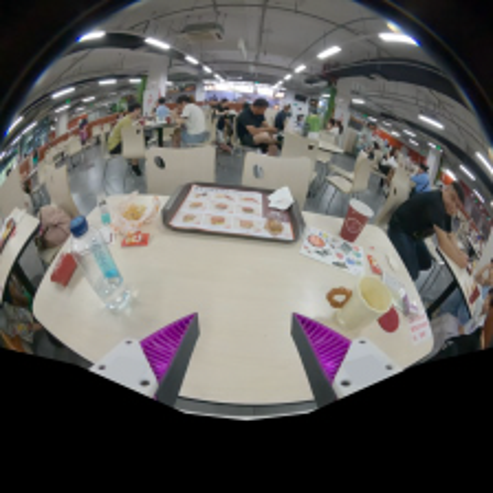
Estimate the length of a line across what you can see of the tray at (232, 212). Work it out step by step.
Physical size ≈ 42.4 cm
Edge pixels: (166, 204), (302, 217)
Apparent size = √((302 − 166)² + (217 − 204)²) = 137 px
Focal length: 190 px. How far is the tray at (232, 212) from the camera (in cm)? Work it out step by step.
Depth = focal length × physical size ÷ apparent size = 190 × 42.4 ÷ 137 = 58.8 cm
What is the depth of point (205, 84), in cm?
526.9
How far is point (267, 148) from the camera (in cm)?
257.1
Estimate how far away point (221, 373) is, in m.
0.266
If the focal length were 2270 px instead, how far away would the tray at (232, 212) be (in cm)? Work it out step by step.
Depth = focal length × physical size ÷ apparent size = 2270 × 42.4 ÷ 137 = 702.5 cm
